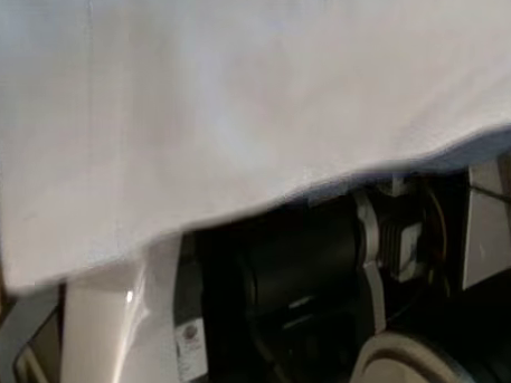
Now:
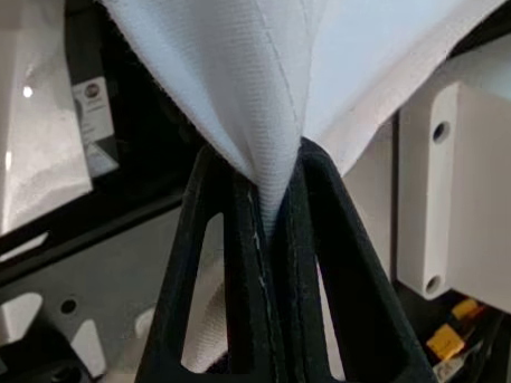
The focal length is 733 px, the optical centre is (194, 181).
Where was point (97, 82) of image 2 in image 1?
[196, 323]
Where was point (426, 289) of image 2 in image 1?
out of view
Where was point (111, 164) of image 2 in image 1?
out of view
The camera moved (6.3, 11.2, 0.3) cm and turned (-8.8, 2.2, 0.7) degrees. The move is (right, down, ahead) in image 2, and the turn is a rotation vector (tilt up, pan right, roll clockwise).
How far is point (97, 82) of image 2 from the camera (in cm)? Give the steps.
Match in image 1: (196, 323)
Lens distortion: small
With the camera's turn undone = (196, 323) rotated by (8.8, -2.2, -0.7) degrees = (169, 209)
Parallax in y = 209 - 82 = 127 px
Pixels from centre = 209 - 181 = 28 px
Depth = (focal length * move down - pixels from centre * move ahead) / parallax = (733 * 11.2 - 28 * 0.3) / 127 = (8209.6 - 8.4) / 127 = 8201.2 / 127 = 64.6 cm
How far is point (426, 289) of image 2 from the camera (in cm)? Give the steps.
Match in image 1: out of view, so can't triangulate
Estimated depth: about 38.9 cm
